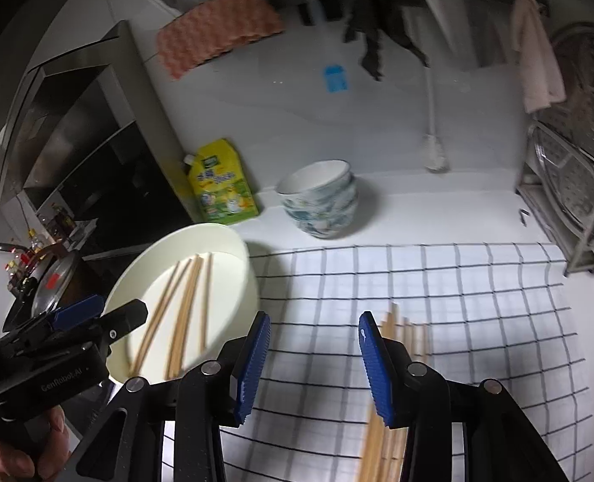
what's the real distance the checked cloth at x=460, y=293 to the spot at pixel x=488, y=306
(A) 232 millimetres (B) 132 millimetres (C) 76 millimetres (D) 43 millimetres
D
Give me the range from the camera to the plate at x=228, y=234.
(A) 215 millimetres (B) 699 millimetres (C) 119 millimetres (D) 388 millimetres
D
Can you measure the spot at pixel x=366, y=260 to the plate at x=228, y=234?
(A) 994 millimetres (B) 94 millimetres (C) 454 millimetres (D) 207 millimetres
D
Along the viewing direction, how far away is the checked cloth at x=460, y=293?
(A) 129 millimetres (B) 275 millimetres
B
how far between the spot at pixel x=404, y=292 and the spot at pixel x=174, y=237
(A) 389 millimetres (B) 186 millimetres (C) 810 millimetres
A
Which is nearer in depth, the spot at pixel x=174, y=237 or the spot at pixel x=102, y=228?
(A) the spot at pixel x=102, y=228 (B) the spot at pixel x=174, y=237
B
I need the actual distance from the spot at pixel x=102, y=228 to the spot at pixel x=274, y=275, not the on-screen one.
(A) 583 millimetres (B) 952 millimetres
A
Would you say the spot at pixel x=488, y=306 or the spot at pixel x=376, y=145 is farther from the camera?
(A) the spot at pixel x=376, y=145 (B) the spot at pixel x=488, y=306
A
